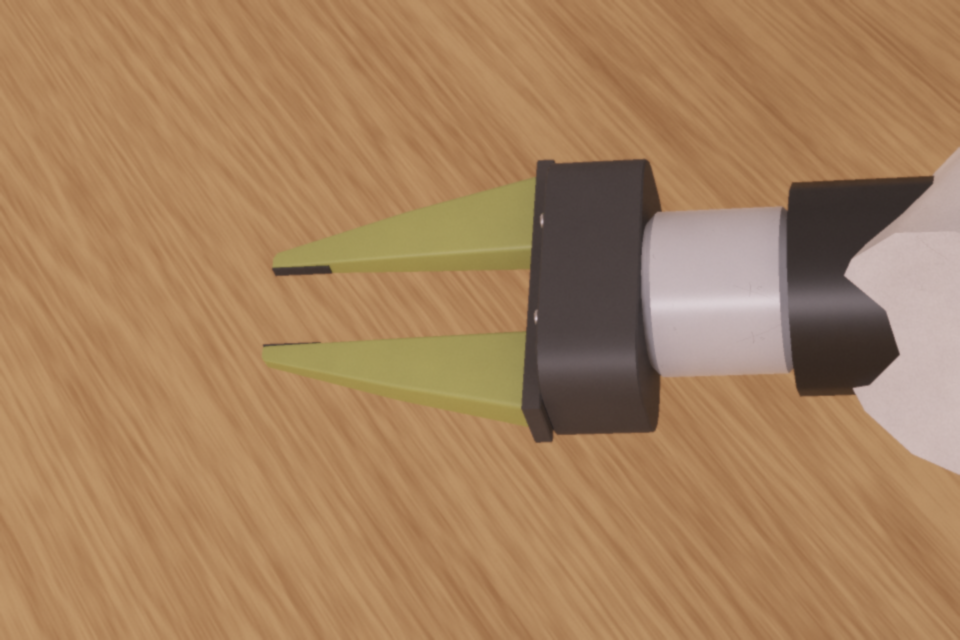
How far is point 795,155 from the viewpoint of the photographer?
114.2cm

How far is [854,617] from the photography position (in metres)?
0.909

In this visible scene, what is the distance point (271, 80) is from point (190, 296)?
170 millimetres

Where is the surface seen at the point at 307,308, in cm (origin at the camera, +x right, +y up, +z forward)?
(-7.3, 0.5, 104.5)

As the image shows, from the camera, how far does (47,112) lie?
115.5 cm

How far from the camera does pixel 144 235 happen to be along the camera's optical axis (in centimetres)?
108.2

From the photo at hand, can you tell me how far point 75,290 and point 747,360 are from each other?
391 mm

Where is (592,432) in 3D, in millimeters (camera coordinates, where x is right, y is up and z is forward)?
(35, -35, 767)

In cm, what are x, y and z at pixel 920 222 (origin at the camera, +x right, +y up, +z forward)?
(12.6, 2.8, 71.0)

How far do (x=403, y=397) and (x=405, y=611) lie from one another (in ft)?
0.512

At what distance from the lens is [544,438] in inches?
30.14

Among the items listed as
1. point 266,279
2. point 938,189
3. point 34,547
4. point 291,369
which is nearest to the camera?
point 938,189

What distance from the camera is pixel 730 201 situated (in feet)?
3.650

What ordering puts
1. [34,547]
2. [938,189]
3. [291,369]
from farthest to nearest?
[34,547]
[291,369]
[938,189]

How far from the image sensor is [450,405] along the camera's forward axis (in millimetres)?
768

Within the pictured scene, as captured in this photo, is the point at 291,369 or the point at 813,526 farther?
the point at 813,526

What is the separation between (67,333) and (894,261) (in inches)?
16.82

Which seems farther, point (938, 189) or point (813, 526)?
point (813, 526)

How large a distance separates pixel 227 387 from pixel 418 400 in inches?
9.65

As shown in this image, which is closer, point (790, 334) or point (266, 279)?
point (790, 334)

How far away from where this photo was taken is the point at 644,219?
76.2cm

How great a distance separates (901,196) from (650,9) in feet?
1.697

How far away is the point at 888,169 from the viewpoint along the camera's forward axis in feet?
3.725
